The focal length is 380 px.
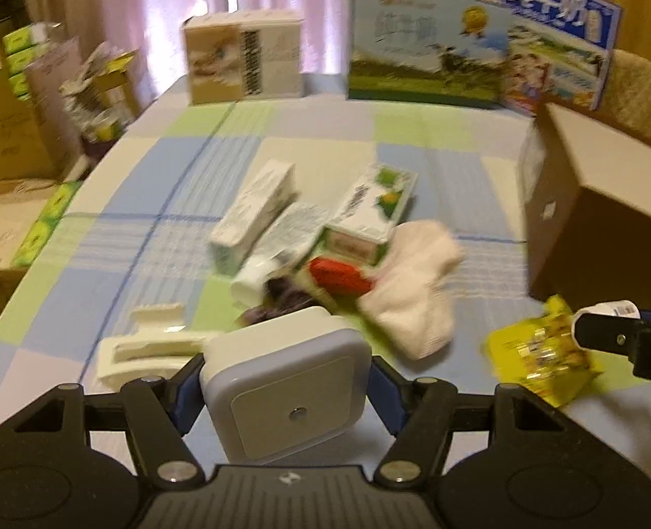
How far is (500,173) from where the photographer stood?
45.5 centimetres

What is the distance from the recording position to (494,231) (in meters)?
0.371

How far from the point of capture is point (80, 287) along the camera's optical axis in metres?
0.287

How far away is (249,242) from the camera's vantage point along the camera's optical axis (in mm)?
302

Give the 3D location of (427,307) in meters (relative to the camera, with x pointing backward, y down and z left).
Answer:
(-0.238, 0.027, -0.066)

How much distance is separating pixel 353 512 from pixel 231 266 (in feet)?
0.859

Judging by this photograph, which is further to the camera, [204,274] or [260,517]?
[204,274]

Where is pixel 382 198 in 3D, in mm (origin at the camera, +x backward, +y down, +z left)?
(-344, -61, -53)

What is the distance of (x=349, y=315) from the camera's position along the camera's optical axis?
286 mm

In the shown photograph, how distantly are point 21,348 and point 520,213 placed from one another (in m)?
0.515

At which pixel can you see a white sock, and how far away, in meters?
(412, 293), 0.241 meters

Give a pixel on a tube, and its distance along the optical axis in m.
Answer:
[280,247], 0.314 m

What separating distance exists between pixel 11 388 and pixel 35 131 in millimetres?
959

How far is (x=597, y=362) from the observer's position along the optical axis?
10.06 inches

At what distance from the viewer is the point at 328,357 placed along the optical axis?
126 mm

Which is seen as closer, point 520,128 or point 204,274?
point 204,274

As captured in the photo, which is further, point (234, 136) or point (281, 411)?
point (234, 136)

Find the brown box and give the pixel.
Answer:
(606,231)

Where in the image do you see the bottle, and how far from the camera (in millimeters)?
(606, 310), 168 millimeters

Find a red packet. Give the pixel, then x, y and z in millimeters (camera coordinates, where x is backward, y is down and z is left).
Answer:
[339,275], at (-265, 7, -9)

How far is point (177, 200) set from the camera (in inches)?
14.86

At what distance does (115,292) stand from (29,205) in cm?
84.2
